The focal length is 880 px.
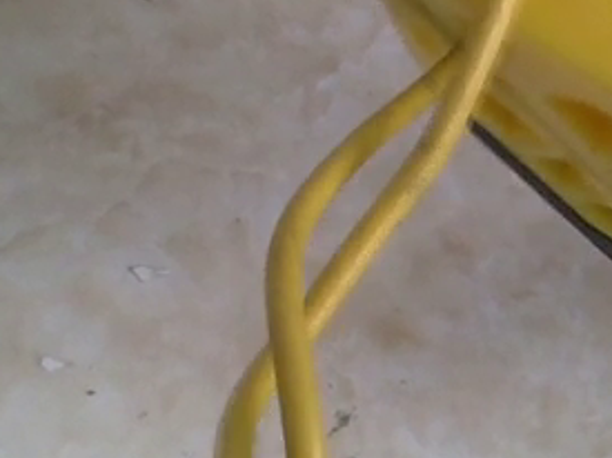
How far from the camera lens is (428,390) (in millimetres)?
394

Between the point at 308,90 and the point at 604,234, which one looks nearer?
the point at 604,234

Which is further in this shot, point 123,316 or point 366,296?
point 366,296

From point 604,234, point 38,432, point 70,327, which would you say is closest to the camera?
point 604,234

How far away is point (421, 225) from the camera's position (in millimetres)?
435

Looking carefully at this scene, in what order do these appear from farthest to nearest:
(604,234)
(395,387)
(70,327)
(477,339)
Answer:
(477,339), (395,387), (70,327), (604,234)

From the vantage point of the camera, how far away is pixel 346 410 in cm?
36.5

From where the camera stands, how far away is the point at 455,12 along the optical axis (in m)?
0.081

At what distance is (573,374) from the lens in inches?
17.75

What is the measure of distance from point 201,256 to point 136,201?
0.112 ft

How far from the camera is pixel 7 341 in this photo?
0.990 ft

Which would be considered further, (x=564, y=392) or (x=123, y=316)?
(x=564, y=392)

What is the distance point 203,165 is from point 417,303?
119 mm

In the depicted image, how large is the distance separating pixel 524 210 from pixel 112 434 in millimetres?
270

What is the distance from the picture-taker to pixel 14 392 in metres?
0.296

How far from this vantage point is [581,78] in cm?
7.5

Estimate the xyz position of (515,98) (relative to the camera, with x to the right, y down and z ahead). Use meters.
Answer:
(0.022, -0.014, 0.090)

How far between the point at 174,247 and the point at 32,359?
74 millimetres

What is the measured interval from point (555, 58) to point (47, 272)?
0.893ft

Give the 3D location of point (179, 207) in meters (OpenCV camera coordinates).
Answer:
(-0.052, -0.009, 0.362)

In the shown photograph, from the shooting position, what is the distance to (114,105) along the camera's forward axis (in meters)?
0.365

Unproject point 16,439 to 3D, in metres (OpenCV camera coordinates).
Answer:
(-0.094, 0.069, 0.291)

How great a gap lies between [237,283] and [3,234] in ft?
0.311
